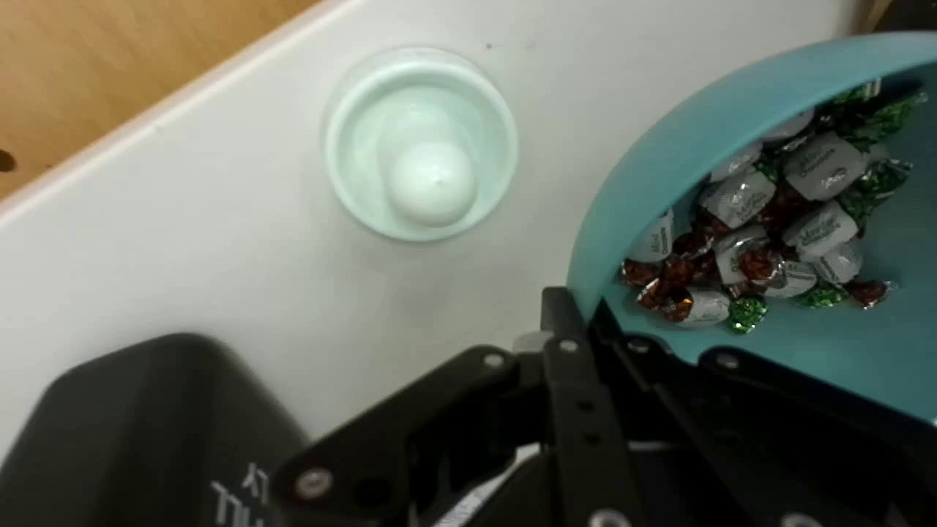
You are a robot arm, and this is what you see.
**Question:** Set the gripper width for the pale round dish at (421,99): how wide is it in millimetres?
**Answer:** 100 mm.

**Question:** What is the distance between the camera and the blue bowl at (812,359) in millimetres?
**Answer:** 238 mm.

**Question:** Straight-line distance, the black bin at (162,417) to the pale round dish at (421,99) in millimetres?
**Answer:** 207 mm.

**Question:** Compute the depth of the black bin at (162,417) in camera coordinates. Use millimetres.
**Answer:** 271 mm.

